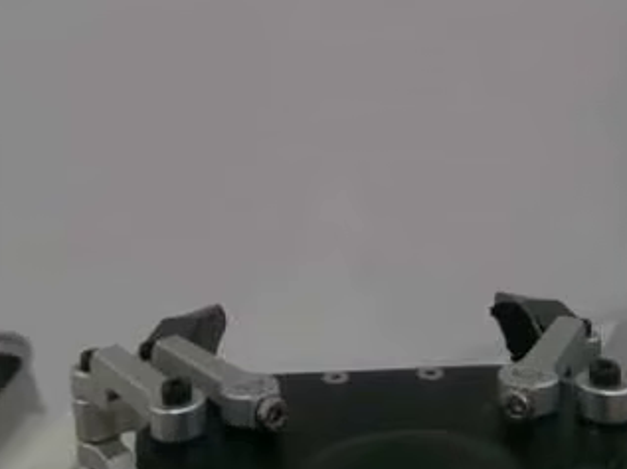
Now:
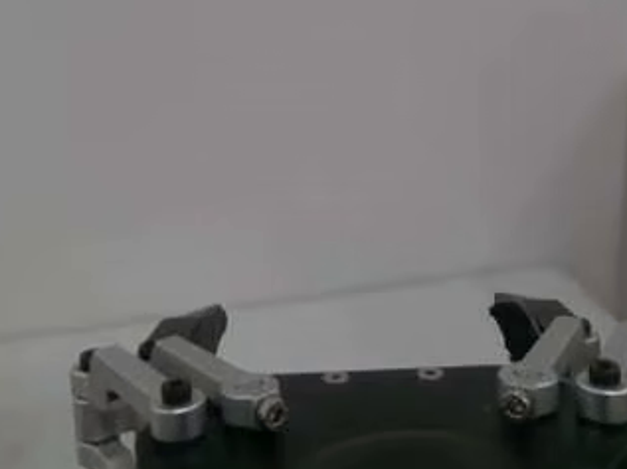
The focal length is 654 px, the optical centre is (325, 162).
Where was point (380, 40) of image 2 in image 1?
[486, 72]
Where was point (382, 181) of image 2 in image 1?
[510, 226]
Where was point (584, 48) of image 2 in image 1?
out of view
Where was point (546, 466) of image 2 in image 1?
on the gripper
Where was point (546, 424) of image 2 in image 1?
on the gripper
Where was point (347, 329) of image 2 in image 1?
hidden
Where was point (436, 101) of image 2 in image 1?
[557, 129]
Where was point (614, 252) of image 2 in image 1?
out of view
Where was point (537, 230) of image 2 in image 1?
out of view
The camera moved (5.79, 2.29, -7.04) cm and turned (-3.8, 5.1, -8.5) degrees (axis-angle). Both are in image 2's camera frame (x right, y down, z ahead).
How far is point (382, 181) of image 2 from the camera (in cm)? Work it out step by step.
Same point in image 1: (510, 226)
Lens distortion: small
Corrected for the turn = (510, 226) rotated by (3.8, -5.1, 8.5) degrees = (440, 203)
Shift in x = 440 - 382 = 58 px
Pixels from centre = 440 - 325 = 115 px
Depth = (focal length * move right - pixels from centre * move ahead) / shift = (654 * 5.79 - 115 * (-7.04)) / 58 = (3786.66 - (-809.6)) / 58 = 4596.26 / 58 = 79.2 cm
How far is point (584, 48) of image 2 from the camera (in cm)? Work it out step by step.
Same point in image 1: out of view, so can't triangulate
Estimated depth ≈ 77.1 cm
